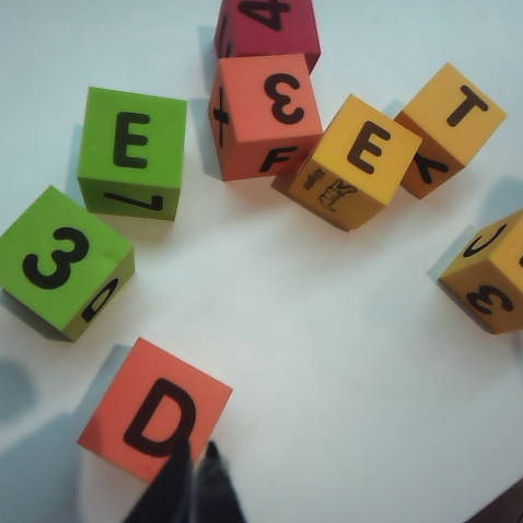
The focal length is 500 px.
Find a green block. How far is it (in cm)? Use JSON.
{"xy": [59, 259], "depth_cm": 22.7}
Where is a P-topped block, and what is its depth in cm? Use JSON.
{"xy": [519, 271], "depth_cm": 27.6}
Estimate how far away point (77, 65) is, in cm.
31.1
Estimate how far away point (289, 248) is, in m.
0.31
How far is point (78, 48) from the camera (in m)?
0.31
